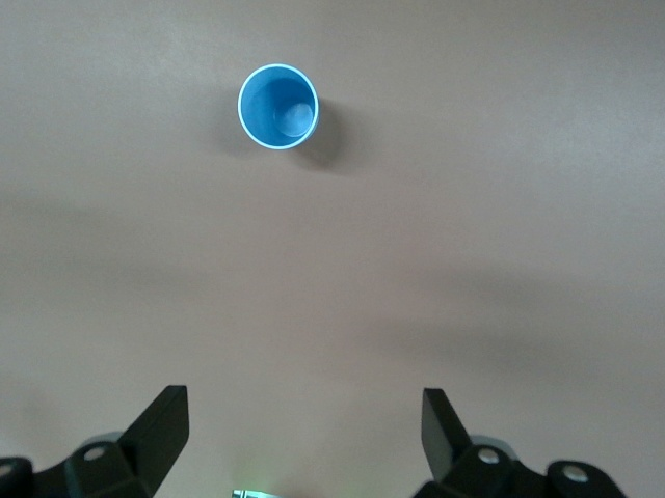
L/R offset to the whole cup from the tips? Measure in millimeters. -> 54 mm to the left
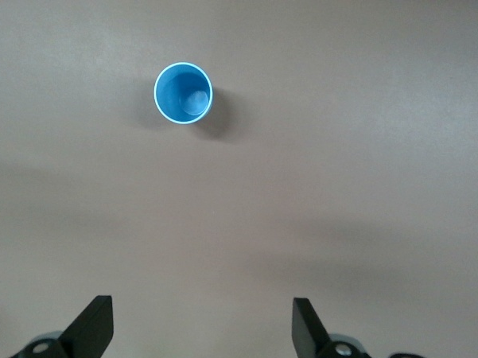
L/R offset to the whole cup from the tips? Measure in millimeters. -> 53 mm to the left
